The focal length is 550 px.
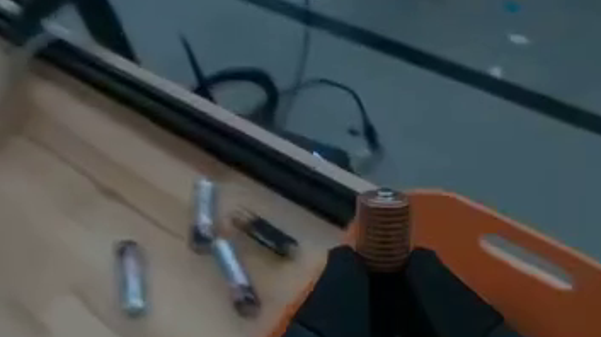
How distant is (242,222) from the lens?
1.173 feet

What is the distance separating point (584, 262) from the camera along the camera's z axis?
234 millimetres

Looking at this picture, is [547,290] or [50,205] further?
[50,205]

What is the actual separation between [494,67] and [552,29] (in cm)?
26.9

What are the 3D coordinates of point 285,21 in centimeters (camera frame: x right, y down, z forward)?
(-5.2, -51.1, 193.8)

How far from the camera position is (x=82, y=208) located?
392 millimetres

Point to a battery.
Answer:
(383,220)

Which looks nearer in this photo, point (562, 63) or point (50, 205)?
point (50, 205)

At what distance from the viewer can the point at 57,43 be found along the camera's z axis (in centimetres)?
49.9

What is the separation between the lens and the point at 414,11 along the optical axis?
1885 mm

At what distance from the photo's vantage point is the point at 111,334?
1.072 ft

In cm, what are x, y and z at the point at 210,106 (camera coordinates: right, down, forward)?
(-6.8, -4.7, 42.6)

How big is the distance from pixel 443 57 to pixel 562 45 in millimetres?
369

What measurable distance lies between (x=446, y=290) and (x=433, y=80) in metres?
1.637

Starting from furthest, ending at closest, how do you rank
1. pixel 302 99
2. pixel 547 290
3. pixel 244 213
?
pixel 302 99 > pixel 244 213 > pixel 547 290

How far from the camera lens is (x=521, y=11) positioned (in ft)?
5.958

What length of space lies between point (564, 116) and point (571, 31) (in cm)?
38.8

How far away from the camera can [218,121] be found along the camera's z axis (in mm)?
407
